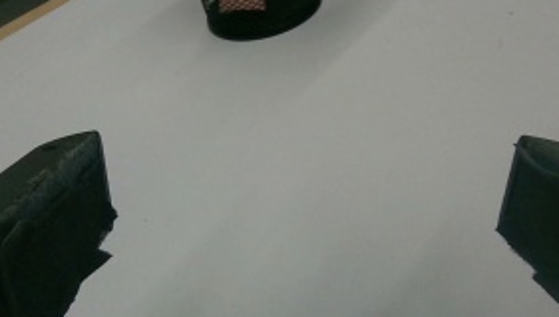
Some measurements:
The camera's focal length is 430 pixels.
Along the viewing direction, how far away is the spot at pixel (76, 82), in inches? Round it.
12 inches
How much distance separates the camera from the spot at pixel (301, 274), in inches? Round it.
6 inches
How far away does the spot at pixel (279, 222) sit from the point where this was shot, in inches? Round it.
7 inches
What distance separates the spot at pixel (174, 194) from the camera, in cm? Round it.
20 centimetres
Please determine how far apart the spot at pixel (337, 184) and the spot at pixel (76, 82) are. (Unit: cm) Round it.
21 centimetres
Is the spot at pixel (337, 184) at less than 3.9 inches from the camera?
no
